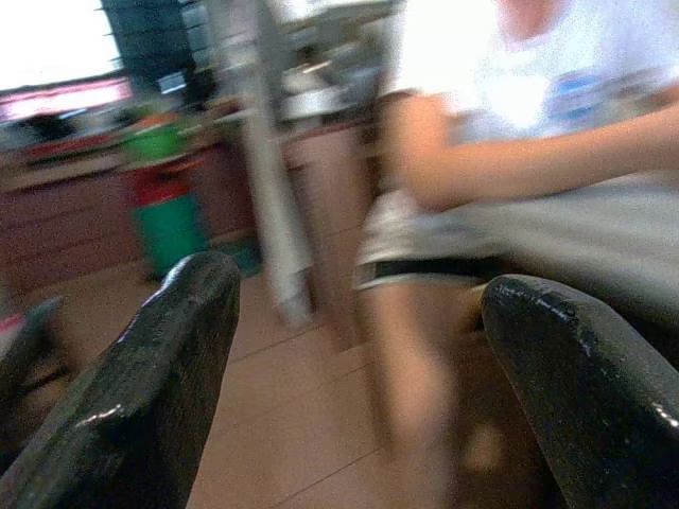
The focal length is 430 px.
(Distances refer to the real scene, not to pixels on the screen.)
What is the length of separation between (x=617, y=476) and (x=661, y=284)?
247 millimetres

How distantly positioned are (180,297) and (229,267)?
0.02 metres

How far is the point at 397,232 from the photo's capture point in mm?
740

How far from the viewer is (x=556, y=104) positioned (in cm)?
55.3

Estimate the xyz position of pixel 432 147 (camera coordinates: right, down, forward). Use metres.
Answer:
(0.091, -0.111, 0.447)

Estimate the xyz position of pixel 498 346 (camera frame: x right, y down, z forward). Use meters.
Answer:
(0.034, 0.020, 0.097)

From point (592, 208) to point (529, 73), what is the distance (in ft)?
0.83

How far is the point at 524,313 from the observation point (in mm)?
87

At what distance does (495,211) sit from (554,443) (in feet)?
1.12

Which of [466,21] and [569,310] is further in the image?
[466,21]

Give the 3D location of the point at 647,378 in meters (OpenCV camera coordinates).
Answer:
(0.043, 0.017, 0.060)

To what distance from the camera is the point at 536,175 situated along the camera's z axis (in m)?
0.39

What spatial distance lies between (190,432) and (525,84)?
58.1 centimetres

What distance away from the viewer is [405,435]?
0.59 m

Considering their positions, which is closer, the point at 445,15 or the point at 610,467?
the point at 610,467

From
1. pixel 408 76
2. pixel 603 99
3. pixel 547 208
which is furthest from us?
pixel 603 99

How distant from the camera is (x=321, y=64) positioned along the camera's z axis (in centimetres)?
99.3

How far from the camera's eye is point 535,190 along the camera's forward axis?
1.301 ft

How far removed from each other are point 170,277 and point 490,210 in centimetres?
35.4

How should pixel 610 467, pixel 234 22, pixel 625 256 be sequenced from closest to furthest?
pixel 610 467, pixel 625 256, pixel 234 22

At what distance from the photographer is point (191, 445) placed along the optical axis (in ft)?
0.23

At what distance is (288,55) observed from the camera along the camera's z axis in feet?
3.17

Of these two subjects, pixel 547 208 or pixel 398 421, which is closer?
pixel 547 208
